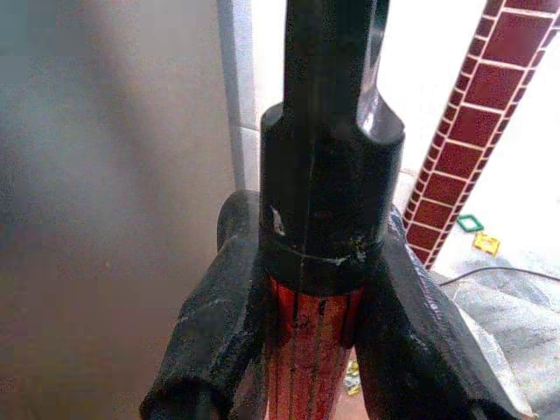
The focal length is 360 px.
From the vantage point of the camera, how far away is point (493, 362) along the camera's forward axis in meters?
0.77

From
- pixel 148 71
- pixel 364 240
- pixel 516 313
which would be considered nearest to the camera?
pixel 364 240

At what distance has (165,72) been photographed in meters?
0.34

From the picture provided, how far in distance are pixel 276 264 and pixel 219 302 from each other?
1.2cm

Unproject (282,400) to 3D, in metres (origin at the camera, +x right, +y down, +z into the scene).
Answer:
(0.001, 0.051, 0.095)

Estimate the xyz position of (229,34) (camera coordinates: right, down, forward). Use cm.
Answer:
(-6.8, -24.3, 47.9)

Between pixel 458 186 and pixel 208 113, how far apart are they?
0.33 metres

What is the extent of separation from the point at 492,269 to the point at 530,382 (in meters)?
0.29

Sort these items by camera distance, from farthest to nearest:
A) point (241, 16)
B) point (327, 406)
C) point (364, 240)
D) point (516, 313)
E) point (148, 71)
point (516, 313) → point (241, 16) → point (148, 71) → point (327, 406) → point (364, 240)

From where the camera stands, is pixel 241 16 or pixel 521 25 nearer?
pixel 521 25

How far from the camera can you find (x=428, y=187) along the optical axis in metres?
0.47

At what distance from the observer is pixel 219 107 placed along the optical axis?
0.45 meters

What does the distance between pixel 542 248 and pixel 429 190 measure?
777mm

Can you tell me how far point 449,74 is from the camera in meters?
0.38

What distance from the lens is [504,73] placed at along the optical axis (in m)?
0.35

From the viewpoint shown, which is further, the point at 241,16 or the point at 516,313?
the point at 516,313

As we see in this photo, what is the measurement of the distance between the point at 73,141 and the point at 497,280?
1010mm

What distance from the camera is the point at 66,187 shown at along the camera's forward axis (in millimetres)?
277

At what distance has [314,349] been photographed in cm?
7.7

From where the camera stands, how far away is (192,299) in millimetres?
64

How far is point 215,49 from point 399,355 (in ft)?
1.37

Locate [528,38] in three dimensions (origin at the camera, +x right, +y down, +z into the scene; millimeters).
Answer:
(237, -164, 328)
